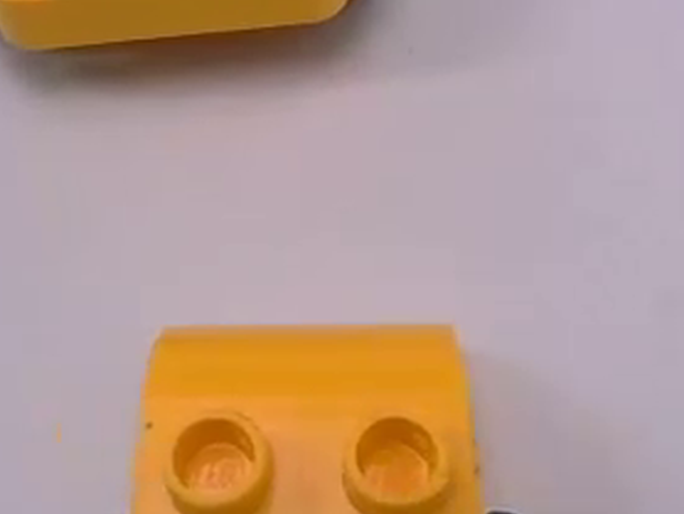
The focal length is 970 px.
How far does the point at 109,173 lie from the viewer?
0.447ft

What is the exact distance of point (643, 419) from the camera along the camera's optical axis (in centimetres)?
11.5

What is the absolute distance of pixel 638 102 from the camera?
0.468ft

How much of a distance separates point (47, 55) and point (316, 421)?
88 millimetres

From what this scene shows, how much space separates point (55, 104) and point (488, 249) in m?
0.068

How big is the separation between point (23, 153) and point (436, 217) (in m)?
0.060

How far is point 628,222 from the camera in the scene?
13.1cm

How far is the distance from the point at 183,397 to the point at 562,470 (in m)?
0.046

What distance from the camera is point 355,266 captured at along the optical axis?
0.127 meters

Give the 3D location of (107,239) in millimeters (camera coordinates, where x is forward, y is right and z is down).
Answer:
(130, -32, -2)

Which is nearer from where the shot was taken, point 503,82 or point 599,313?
point 599,313

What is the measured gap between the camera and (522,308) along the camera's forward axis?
0.124m

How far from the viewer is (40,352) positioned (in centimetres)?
12.0

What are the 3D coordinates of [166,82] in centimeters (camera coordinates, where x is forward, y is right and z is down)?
(14.6, -2.7, -2.7)

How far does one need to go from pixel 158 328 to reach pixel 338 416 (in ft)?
0.129

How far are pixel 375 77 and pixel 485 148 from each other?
0.069ft

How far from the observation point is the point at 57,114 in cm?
14.3

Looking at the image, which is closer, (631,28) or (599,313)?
(599,313)

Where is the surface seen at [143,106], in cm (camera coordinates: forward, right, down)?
(14.3, -3.0, -2.3)

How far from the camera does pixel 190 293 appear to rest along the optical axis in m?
0.125
